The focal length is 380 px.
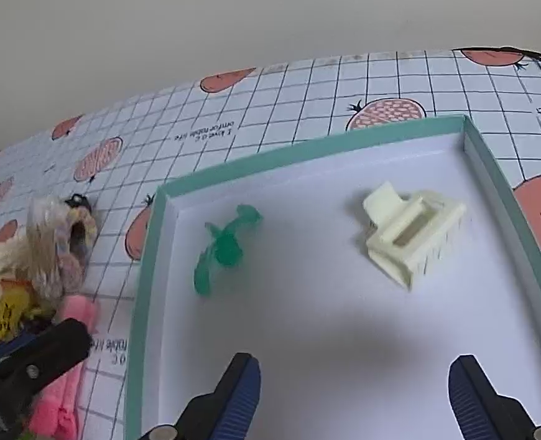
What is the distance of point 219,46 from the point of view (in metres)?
0.467

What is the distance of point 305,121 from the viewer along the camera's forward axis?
0.329 m

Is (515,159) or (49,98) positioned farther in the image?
(49,98)

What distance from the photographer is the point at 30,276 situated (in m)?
0.295

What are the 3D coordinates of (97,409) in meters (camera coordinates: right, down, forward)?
(-0.127, 0.124, 0.224)

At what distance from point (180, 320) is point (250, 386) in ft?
0.477

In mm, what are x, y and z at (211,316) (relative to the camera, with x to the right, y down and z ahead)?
(-38, 59, 234)

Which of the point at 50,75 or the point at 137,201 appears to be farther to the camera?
the point at 50,75

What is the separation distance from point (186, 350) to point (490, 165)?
221 mm

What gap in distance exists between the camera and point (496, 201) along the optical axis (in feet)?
0.666

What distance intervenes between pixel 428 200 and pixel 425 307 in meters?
0.060

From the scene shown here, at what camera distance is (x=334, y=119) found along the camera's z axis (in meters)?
0.318

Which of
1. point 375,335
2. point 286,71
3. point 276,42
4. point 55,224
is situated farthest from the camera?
point 276,42

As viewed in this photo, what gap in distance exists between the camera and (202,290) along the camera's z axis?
0.244m

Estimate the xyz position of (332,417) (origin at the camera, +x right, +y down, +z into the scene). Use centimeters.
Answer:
(2.8, 9.9, 17.2)

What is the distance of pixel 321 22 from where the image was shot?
1.366 feet

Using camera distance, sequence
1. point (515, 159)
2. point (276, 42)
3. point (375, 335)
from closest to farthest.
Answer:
point (375, 335) → point (515, 159) → point (276, 42)

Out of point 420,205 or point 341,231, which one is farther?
point 341,231

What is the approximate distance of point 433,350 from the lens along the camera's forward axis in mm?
174

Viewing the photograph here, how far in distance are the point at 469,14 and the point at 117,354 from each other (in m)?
0.478

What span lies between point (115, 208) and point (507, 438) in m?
0.353

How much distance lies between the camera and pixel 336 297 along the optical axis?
0.213 m

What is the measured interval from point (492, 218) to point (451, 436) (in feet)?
0.439
